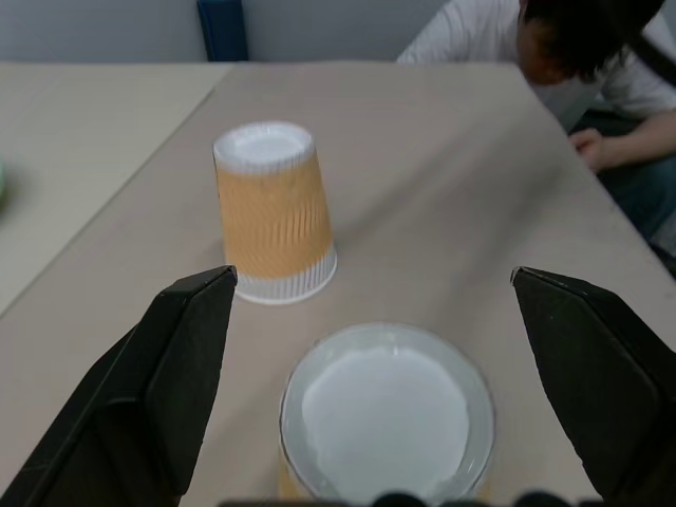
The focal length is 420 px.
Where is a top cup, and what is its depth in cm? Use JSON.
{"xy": [278, 237], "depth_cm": 21.7}
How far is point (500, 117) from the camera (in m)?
0.435
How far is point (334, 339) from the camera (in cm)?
12.0
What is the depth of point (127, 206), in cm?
32.8
